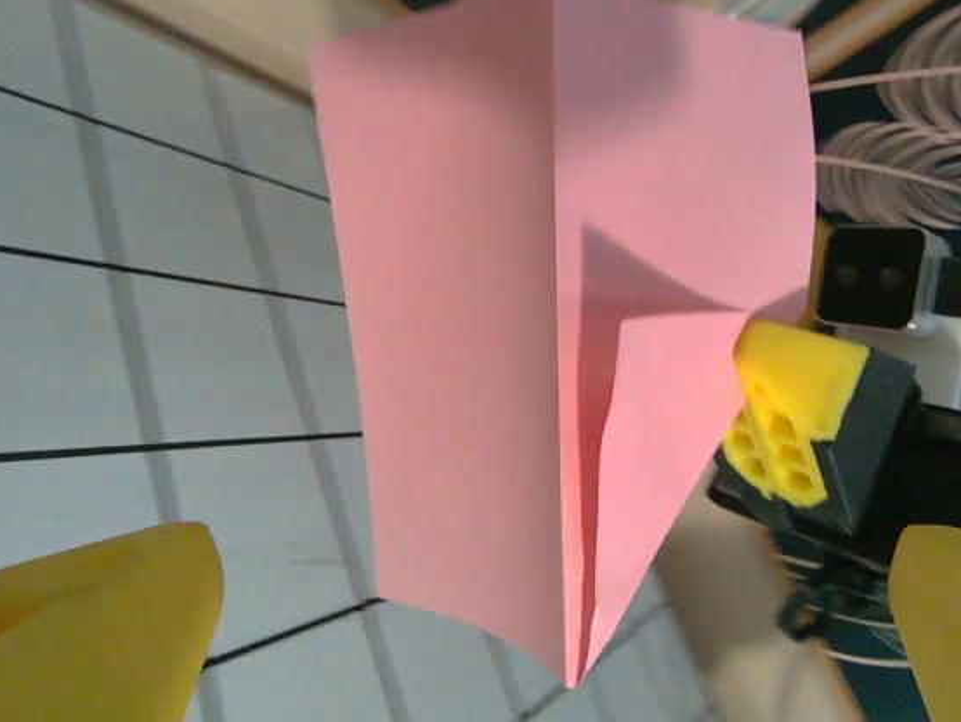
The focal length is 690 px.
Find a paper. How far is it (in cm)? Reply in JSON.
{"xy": [571, 170], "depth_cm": 18.5}
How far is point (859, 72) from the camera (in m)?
0.727
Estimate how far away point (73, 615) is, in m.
0.067
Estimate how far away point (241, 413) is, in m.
0.373
